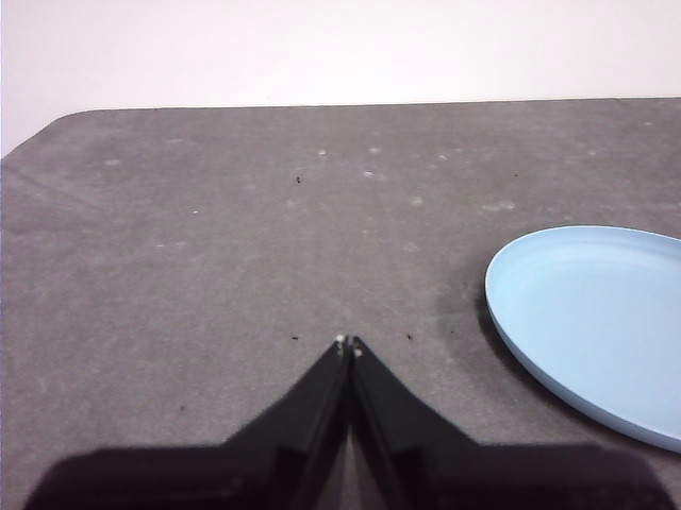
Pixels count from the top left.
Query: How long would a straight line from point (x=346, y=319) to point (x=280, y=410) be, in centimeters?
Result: About 23.3 cm apart.
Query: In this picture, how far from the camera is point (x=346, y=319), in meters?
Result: It's 0.322 m away.
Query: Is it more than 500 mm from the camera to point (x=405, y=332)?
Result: no
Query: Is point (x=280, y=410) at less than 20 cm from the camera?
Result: yes
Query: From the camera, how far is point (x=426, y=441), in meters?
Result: 0.079 m or so.
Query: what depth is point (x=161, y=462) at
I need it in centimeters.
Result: 5.5 cm, roughly.
